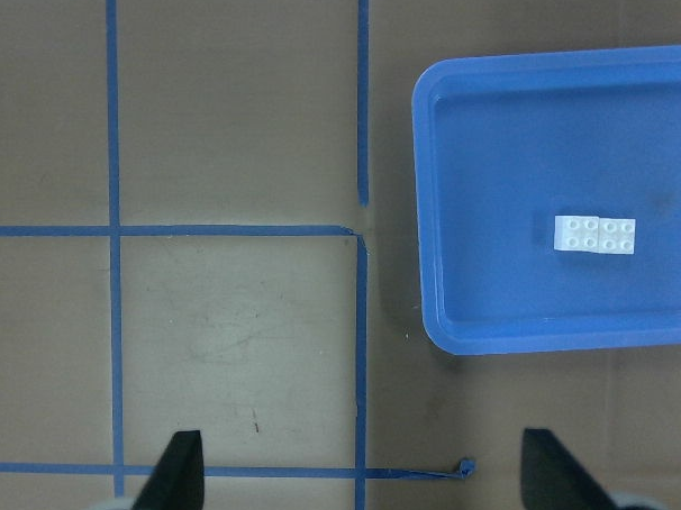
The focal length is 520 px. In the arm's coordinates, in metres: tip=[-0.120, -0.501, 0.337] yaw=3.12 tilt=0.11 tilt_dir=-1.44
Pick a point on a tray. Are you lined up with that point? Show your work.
Tray: at (500, 144)
Going straight down, the gripper lands at: (346, 304)
Offset right in the picture: about 0.148 m
Offset up in the picture: about 0.149 m
Picture right, in the arm's axes = (cos(yaw), sin(yaw)) = (cos(3.12), sin(3.12)) = (-1.000, 0.022)
Picture up, in the arm's axes = (-sin(yaw), cos(yaw)) = (-0.022, -1.000)
Move = offset right * picture right + offset up * picture up = 0.148 * (-1.000, 0.022) + 0.149 * (-0.022, -1.000) = (-0.151, -0.146) m
Goal = tip + move = (-0.120, -0.501) + (-0.151, -0.146) = (-0.271, -0.647) m
Length of the move = sqrt((-0.151)^2 + (-0.146)^2) = 0.210 m
Lined up (within 0.02 m)? 0.210 >= 0.02, so no
